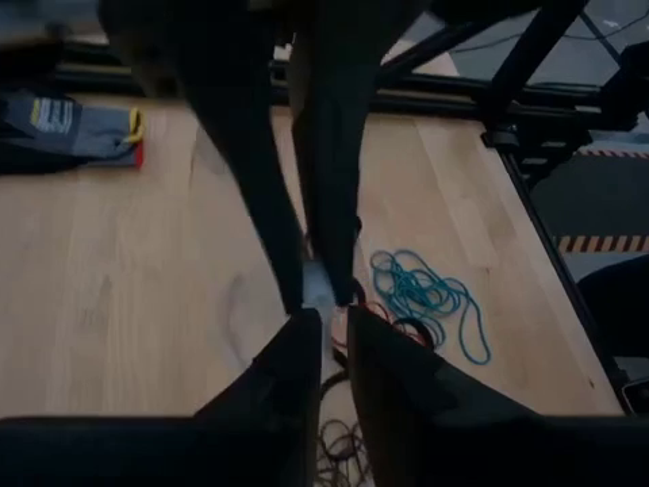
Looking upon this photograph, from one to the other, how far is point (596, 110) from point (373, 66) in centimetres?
79.4

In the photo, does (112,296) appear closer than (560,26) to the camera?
Yes

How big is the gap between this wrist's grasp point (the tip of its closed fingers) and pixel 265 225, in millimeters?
30

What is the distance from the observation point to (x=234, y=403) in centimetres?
6.0

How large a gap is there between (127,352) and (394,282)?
0.894 feet

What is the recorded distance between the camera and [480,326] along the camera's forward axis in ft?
1.56

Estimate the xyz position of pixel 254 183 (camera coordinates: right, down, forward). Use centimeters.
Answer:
(-1.7, -1.4, 10.2)

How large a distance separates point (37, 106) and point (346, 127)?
0.50 meters

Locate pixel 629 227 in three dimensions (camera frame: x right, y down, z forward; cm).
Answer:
(115.3, -5.8, 172.5)

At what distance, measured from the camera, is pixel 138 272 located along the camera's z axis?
0.41 meters

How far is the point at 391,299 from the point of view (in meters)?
0.46

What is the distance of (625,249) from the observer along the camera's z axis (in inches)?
67.32

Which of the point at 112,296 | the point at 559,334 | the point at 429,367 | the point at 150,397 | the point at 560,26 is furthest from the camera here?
the point at 560,26

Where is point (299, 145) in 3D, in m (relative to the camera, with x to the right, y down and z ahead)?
(-0.007, -0.025, 0.113)

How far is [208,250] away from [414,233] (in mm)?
238

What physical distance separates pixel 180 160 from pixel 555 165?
62.5 cm

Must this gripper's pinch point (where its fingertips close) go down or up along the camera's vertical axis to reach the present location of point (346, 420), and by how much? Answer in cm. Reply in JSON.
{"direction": "down", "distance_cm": 13.6}

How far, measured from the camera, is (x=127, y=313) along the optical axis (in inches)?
15.28

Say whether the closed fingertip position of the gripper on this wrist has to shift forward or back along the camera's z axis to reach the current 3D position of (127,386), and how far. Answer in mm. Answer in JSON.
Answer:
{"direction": "forward", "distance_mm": 245}

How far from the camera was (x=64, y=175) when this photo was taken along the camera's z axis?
0.45 meters

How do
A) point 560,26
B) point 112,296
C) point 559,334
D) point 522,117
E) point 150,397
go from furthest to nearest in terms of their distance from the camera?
1. point 522,117
2. point 560,26
3. point 559,334
4. point 112,296
5. point 150,397

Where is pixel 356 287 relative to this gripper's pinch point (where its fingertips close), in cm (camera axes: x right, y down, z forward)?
(2.9, 2.5, 34.6)

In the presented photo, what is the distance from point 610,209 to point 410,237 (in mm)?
1604

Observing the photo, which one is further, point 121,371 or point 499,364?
point 499,364

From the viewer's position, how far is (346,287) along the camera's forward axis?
0.12 meters

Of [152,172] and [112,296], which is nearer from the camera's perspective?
[112,296]

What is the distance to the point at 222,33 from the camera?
89 mm
